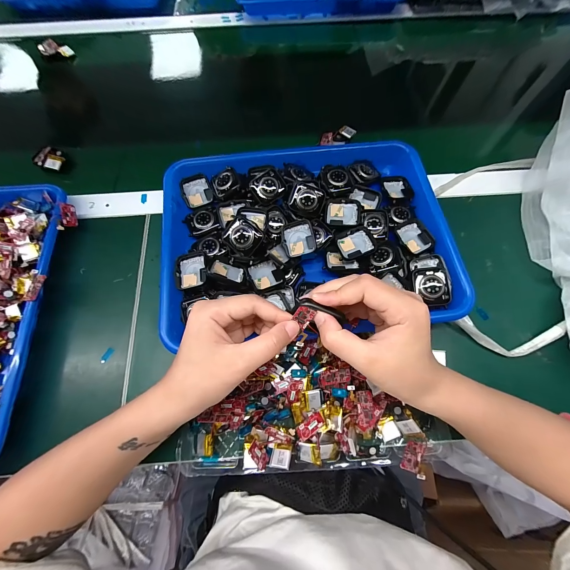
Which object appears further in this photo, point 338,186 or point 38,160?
point 38,160

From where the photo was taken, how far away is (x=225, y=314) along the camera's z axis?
194mm

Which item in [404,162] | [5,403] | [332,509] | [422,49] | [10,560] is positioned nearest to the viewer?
[10,560]

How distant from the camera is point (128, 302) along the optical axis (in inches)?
12.13

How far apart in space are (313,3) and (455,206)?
19.68 inches

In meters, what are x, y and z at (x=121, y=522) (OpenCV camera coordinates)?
(-0.418, 0.607, 0.662)

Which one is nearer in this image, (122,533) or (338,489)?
(338,489)

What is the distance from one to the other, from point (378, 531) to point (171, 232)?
1.252 feet

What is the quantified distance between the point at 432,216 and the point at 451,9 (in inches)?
20.14

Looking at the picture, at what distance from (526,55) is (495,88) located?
0.564 feet

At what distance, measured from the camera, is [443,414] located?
20.4 cm

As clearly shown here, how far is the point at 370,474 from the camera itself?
32.4 cm

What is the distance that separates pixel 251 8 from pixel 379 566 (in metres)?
0.849

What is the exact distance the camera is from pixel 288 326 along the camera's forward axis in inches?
7.95

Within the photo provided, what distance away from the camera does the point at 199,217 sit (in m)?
0.316

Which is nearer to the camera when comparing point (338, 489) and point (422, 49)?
point (338, 489)

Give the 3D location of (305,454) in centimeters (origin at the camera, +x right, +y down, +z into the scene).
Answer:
(1.9, 16.3, 25.0)

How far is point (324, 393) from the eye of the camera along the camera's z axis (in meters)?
0.260

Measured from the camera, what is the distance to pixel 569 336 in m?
0.276

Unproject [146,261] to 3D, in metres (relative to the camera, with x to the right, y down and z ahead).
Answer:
(-0.178, -0.031, 0.333)

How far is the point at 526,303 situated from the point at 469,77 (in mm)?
1584

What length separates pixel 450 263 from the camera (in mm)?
288

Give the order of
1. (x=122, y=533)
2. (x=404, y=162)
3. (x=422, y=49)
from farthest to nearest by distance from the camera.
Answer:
(x=122, y=533) > (x=422, y=49) > (x=404, y=162)
